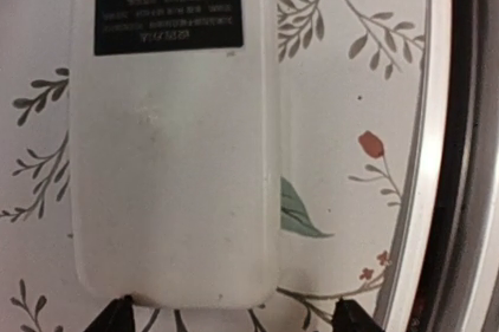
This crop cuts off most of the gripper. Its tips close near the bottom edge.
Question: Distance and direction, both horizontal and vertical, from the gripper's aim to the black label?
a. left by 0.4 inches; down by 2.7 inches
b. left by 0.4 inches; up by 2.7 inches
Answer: b

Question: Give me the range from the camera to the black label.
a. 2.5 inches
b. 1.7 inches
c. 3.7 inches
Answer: c

